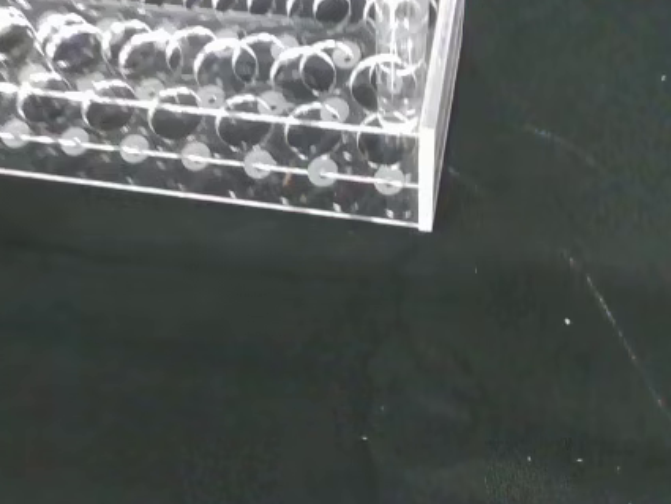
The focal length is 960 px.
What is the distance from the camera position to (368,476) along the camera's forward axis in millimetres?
304

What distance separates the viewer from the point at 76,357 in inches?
12.78

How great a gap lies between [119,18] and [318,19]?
7.8 centimetres

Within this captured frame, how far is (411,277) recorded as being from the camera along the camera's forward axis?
327 mm

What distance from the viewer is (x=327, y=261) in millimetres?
332

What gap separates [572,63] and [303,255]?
4.76 inches

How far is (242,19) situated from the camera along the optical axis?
364 millimetres

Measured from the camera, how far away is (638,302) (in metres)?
0.319

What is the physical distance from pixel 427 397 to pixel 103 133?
152 mm

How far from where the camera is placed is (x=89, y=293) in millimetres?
333

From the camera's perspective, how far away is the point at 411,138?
32.8 cm

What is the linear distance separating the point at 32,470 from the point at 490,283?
161 mm

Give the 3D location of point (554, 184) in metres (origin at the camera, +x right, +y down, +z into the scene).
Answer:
(0.075, -0.024, 0.337)

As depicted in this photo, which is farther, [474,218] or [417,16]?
[474,218]

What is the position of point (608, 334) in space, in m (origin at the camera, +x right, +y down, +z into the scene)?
(0.087, 0.026, 0.316)

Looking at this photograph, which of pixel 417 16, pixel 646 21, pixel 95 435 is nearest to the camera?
pixel 417 16

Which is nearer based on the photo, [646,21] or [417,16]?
[417,16]

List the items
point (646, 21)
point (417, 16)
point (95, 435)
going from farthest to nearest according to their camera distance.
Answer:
point (646, 21) > point (95, 435) > point (417, 16)

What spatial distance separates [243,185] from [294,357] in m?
0.066

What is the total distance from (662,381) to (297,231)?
12.7cm

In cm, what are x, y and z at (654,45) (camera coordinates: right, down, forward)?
(11.5, -7.5, 35.4)

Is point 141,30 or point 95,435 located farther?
point 141,30

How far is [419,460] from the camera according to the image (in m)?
0.305
